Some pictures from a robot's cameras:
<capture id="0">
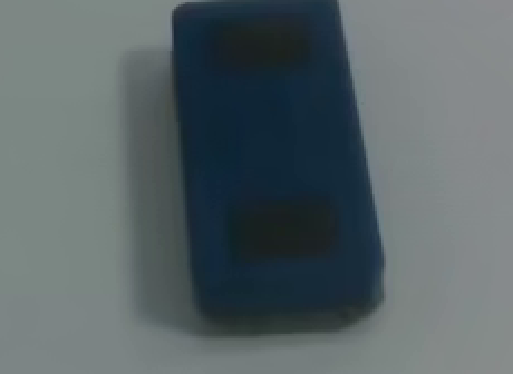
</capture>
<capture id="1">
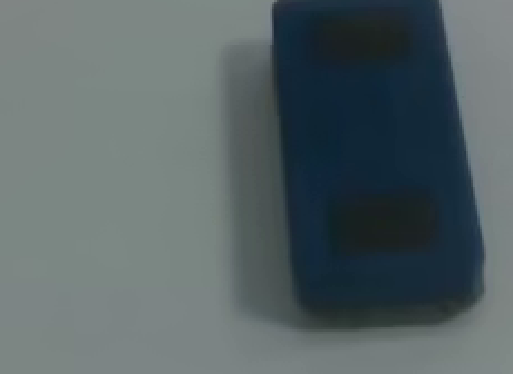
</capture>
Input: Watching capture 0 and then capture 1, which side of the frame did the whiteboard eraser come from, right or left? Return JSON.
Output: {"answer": "left"}
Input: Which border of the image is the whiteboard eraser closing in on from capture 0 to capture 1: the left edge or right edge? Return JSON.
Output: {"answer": "right edge"}
